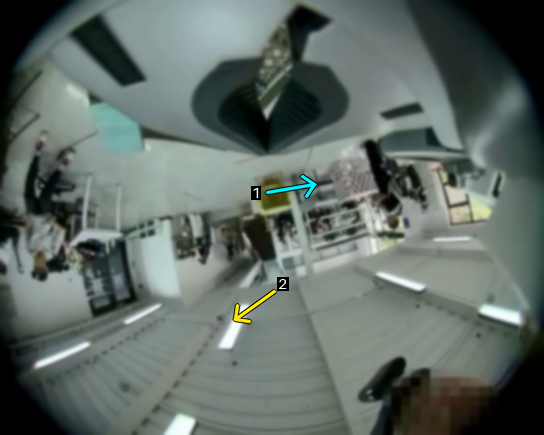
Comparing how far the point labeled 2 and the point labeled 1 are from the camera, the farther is the point labeled 1.
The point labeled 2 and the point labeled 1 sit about 3.73 m from each other.
